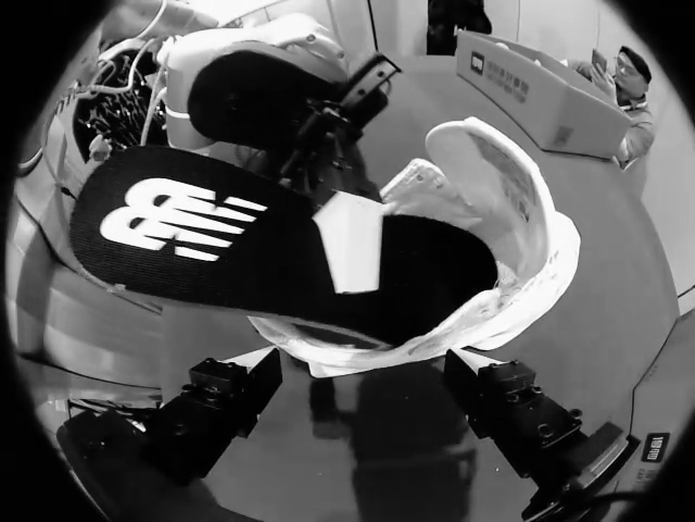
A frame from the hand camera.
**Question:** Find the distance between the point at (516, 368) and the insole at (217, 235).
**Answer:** ~5.1 in

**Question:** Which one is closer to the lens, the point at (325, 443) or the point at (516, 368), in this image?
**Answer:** the point at (516, 368)

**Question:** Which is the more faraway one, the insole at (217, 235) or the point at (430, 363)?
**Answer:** the point at (430, 363)

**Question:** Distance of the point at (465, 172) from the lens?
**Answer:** ~3.9 in

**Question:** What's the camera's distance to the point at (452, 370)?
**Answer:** ~4.3 in

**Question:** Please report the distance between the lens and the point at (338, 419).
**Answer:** ~6.6 in

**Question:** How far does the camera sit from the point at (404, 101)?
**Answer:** ~13.8 in

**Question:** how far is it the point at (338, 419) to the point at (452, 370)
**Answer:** ~4.7 in

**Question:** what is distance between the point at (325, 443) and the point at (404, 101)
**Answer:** ~20.7 in

